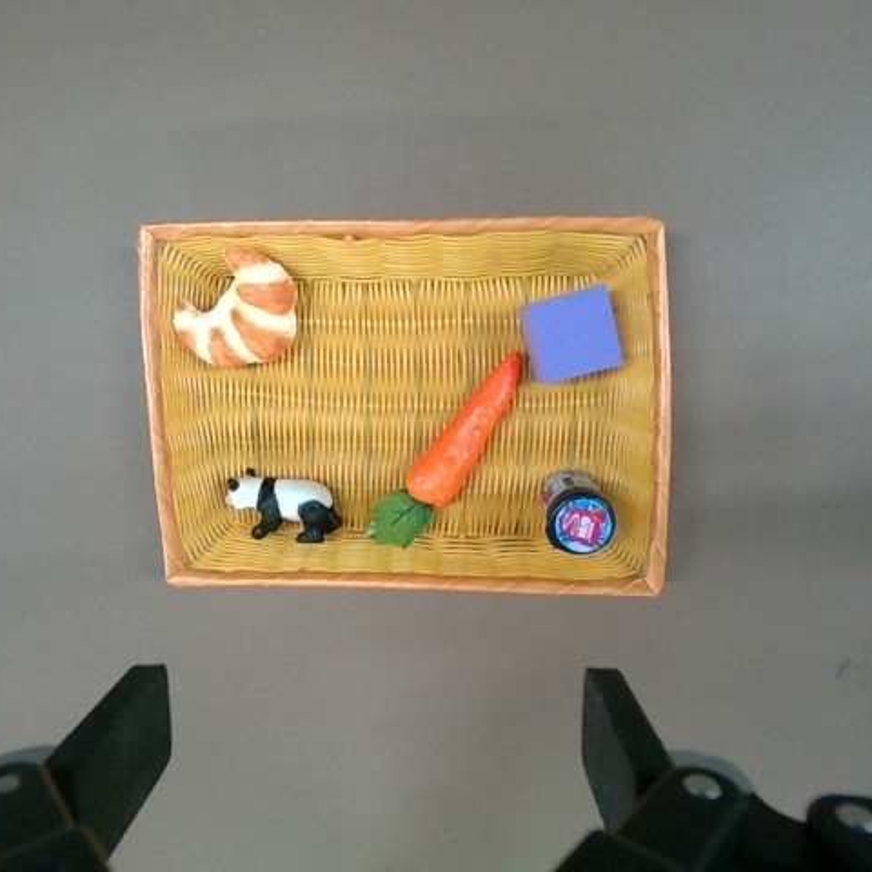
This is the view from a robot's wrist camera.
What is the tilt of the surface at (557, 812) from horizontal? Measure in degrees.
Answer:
About 0 deg.
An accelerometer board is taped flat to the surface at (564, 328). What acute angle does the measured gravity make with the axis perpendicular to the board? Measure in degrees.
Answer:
About 0 deg.
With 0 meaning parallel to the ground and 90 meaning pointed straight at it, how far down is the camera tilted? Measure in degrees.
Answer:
About 83 deg.
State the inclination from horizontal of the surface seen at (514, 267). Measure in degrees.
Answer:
About 61 deg.
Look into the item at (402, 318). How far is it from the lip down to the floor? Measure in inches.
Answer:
About 2.6 in.
